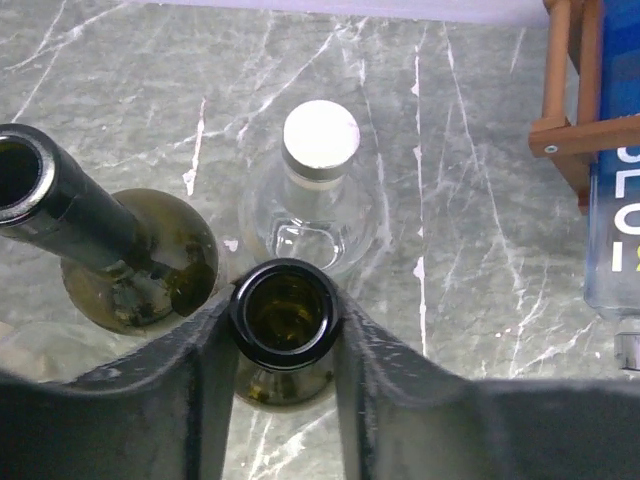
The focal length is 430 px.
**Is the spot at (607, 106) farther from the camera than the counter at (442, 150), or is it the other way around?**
That's the counter at (442, 150).

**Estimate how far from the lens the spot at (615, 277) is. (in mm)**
I'd estimate 262 mm.

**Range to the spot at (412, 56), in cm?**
The spot at (412, 56) sits about 47.1 cm away.

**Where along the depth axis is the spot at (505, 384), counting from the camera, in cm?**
Roughly 3.6 cm.

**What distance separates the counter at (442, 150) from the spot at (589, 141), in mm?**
188 mm or so.

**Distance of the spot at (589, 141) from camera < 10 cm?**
No

